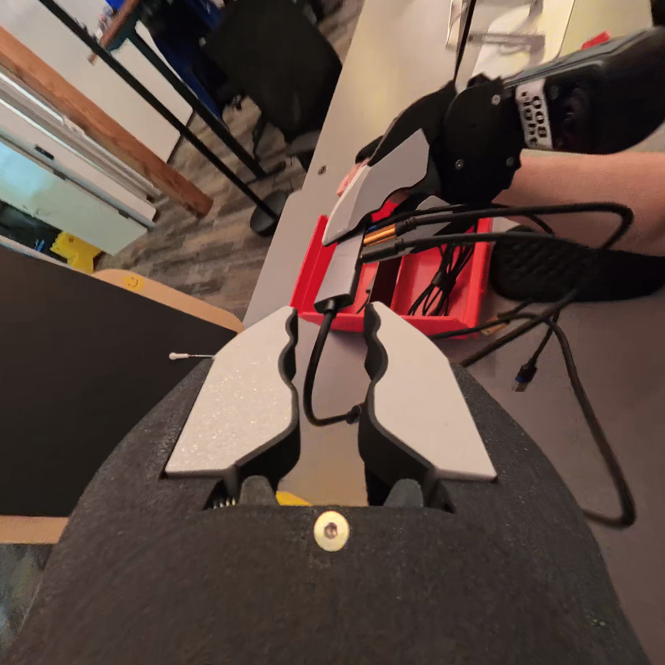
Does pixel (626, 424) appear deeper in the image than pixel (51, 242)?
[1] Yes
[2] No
2
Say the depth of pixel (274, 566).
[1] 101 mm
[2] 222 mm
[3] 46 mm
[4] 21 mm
3
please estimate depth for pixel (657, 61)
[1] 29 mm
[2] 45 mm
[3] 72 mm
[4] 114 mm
4
